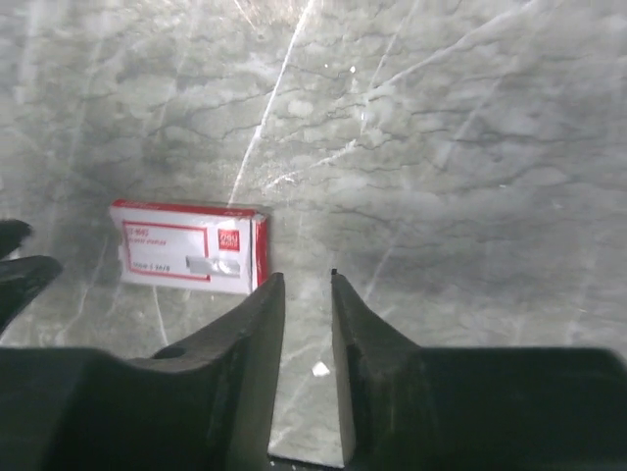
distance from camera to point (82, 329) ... 22.2 cm
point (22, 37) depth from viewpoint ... 16.4 cm
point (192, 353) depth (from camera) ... 7.4 cm
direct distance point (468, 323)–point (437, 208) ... 6.0 cm
